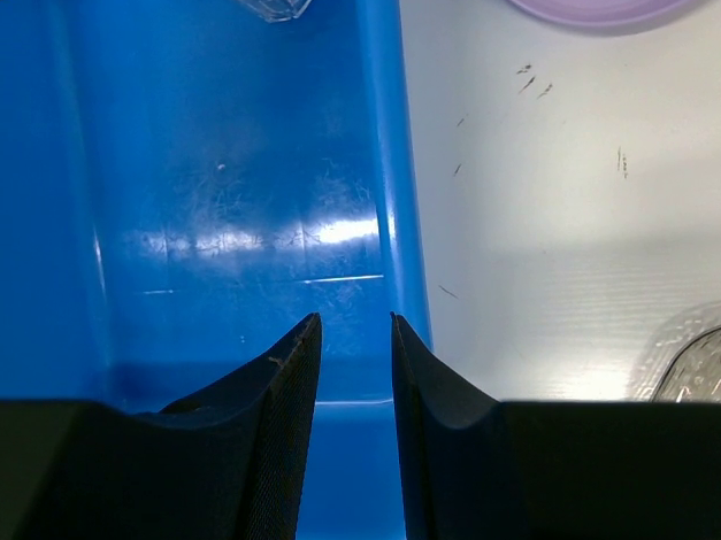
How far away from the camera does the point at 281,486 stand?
0.285 feet

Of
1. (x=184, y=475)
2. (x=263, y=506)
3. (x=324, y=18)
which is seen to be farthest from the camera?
(x=324, y=18)

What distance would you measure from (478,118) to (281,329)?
0.789ft

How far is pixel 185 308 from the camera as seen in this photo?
42.5 cm

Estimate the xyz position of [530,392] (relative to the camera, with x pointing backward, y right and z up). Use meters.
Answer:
(-0.355, 0.135, -0.097)

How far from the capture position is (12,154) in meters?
0.377

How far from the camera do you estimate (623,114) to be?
31.7 cm

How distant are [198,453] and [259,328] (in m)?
0.368

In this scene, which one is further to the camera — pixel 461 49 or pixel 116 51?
pixel 116 51

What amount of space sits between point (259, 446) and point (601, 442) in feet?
0.176

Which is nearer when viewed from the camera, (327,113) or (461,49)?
(461,49)

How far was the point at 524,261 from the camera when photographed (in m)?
0.345

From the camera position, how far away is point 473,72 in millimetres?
340

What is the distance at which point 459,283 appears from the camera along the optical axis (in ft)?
1.180

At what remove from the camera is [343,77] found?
0.363 metres

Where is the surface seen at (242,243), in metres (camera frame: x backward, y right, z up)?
(-0.402, -0.105, 0.024)

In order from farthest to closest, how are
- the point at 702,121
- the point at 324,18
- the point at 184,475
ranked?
1. the point at 324,18
2. the point at 702,121
3. the point at 184,475

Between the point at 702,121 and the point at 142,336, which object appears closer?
the point at 702,121

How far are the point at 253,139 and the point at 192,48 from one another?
0.323ft

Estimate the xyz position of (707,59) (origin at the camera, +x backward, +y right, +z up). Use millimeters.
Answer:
(-300, 239, 145)

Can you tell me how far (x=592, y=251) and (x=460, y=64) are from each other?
6.83 inches

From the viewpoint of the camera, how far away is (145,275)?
43.2 centimetres

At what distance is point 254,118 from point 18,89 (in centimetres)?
20.0
